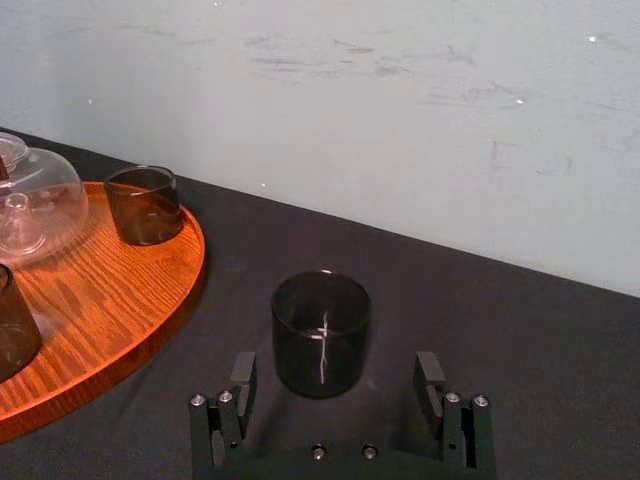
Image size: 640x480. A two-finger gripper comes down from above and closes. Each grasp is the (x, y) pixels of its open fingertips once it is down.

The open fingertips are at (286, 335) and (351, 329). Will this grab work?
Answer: No

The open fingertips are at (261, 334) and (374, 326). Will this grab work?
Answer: Yes

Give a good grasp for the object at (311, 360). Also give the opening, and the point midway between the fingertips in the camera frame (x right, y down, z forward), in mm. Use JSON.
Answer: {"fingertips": [[256, 329], [382, 337]], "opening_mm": 86, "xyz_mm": [-2, 60, 269]}

